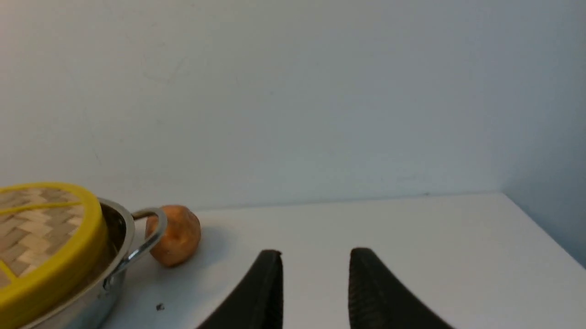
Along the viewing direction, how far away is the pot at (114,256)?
40.3 centimeters

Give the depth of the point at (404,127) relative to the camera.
55.8 centimeters

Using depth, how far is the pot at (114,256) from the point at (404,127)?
38.2 centimeters

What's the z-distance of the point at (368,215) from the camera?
55.5 centimeters

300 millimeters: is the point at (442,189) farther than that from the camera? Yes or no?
Yes

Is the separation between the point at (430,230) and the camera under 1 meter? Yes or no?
Yes

